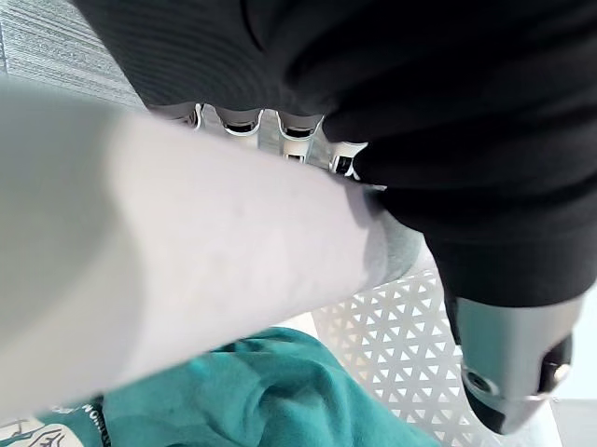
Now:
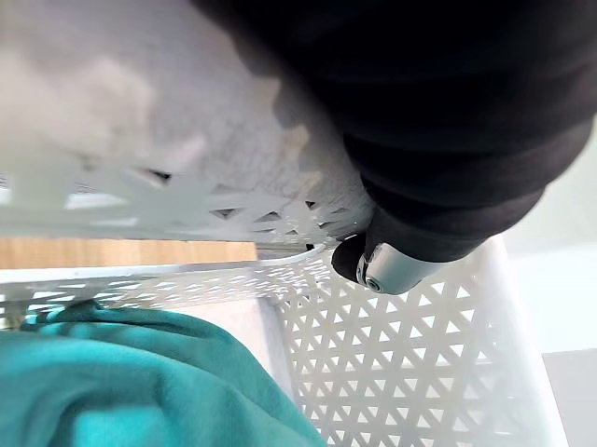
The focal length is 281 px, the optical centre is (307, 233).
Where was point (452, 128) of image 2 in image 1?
on the gripper
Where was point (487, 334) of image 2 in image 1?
out of view
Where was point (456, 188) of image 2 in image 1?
on the gripper
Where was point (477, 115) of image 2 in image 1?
on the gripper
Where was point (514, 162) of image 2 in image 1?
on the gripper
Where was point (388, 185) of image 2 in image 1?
on the gripper
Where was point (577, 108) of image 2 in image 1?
on the gripper
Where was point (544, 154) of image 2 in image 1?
on the gripper
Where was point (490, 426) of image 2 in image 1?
out of view
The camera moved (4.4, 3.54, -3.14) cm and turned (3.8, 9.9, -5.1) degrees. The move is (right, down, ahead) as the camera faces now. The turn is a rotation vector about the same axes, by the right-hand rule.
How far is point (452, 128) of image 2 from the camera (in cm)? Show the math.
In image 1: it moves with the camera, so can't triangulate
Depth: about 4.5 cm
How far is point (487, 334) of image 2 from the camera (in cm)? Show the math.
In image 1: out of view, so can't triangulate
Depth: about 15.9 cm
